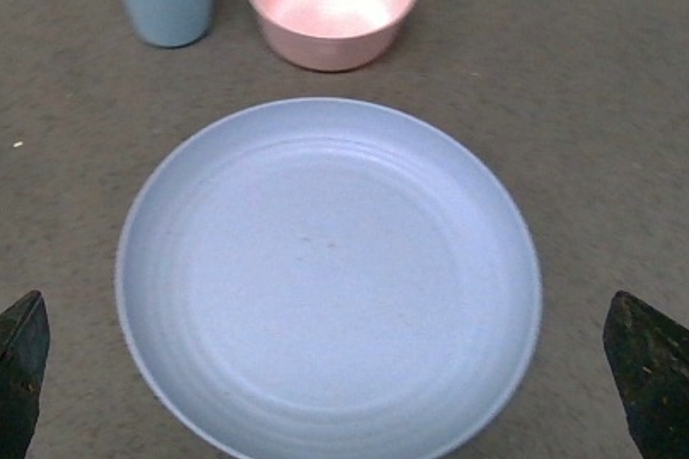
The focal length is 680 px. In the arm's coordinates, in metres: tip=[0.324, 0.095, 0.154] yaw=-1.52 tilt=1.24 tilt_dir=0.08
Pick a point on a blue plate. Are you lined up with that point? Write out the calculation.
Blue plate: pixel (328, 282)
Where the gripper would land if lowered vertically: below the picture
Gap right in the picture ≈ 0.017 m
Gap up in the picture ≈ 0.145 m
Picture right, in the arm's axes = (cos(yaw), sin(yaw)) = (cos(-1.52), sin(-1.52)) = (0.051, -0.999)
Picture up, in the arm's axes = (-sin(yaw), cos(yaw)) = (0.999, 0.051)
Move = gap right · picture right + gap up · picture up = 0.017 · (0.051, -0.999) + 0.145 · (0.999, 0.051) = (0.146, -0.010) m
Target = tip + move = (0.324, 0.095) + (0.146, -0.010) = (0.470, 0.085) m
Distance to move = √(0.146² + (-0.010)²) = 0.146 m
Lined up (within 0.02 m)? 0.146 ≥ 0.02, so no
